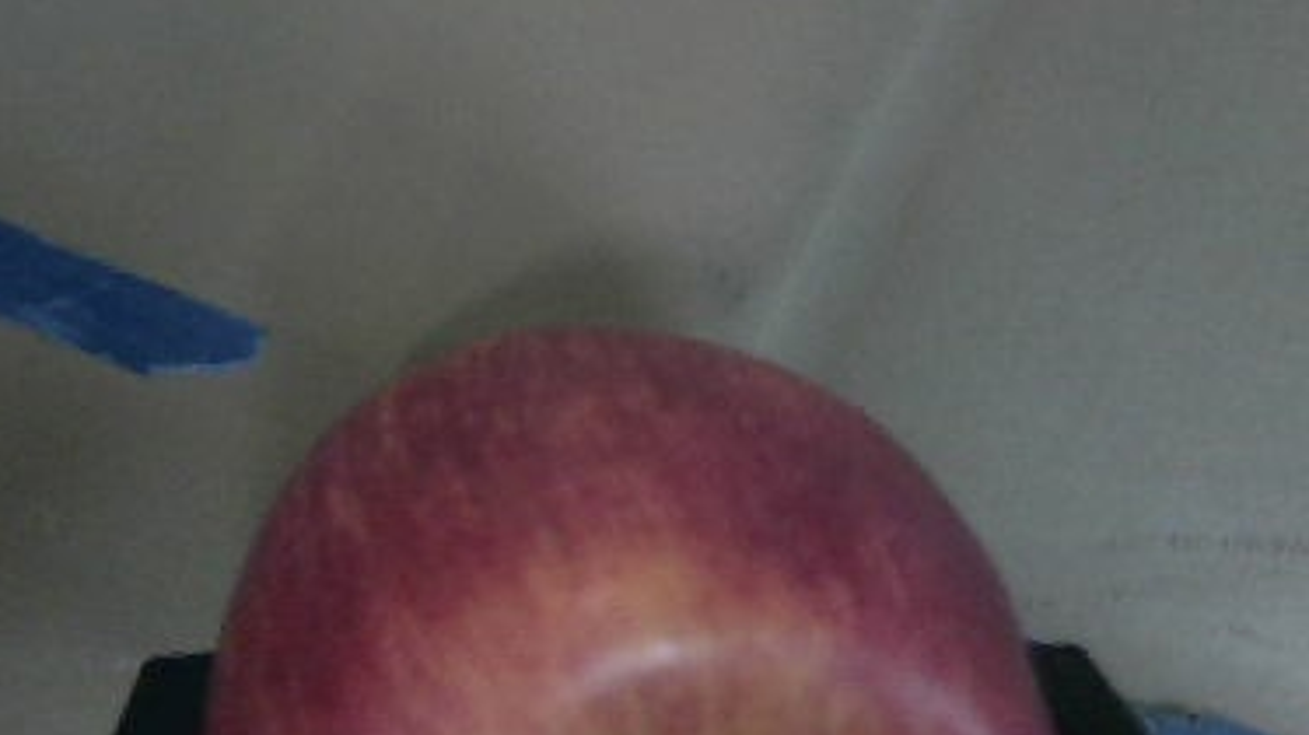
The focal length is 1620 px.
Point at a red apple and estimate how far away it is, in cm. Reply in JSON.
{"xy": [624, 666], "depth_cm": 11.6}
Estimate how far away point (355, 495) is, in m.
0.14
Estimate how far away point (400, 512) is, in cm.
12.9
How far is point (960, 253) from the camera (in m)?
0.18
